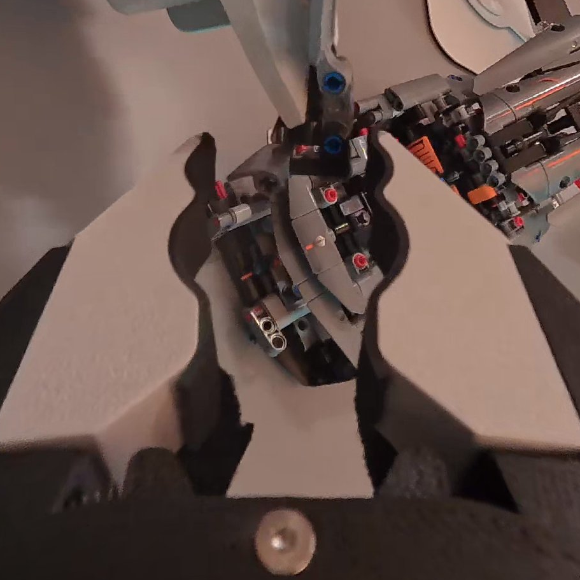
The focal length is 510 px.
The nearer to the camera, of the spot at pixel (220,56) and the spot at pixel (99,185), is the spot at pixel (99,185).
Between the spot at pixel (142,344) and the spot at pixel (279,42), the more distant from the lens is the spot at pixel (279,42).
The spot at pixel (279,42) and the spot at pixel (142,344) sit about 0.083 m from each other.
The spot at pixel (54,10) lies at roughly 0.211 m from the camera.
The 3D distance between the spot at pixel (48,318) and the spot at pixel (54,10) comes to 0.198 m.
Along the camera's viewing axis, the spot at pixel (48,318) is 0.080 m out.
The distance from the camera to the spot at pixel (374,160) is 0.118 m.
